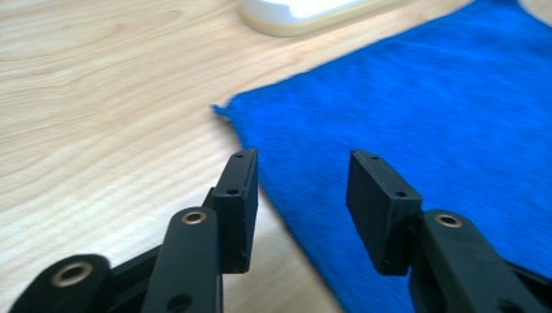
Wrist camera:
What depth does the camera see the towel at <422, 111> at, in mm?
about 176 mm
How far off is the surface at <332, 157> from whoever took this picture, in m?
about 0.151 m
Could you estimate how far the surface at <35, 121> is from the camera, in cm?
about 15.0 cm
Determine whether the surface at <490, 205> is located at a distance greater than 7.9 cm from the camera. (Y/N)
Y
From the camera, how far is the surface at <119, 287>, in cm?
about 6.0 cm
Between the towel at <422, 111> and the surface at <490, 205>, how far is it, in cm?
about 6.5 cm
